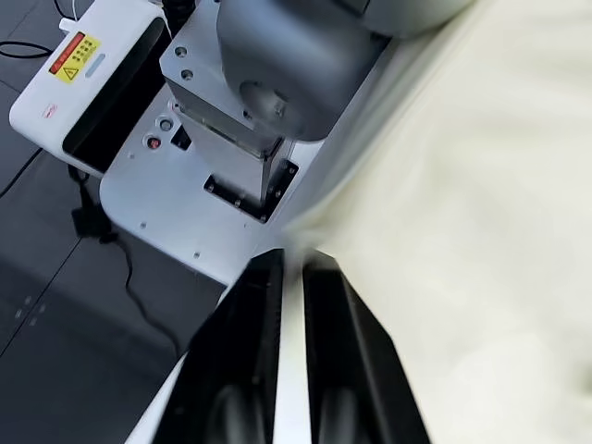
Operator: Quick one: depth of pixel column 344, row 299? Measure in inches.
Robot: About 2.7 in.
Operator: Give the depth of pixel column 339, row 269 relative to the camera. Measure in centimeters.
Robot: I'd say 7.8 cm.
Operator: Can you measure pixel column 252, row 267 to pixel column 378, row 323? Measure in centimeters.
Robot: Looks like 3.5 cm.
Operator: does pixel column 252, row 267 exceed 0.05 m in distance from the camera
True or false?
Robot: true
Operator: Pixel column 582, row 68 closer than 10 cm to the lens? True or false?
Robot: false
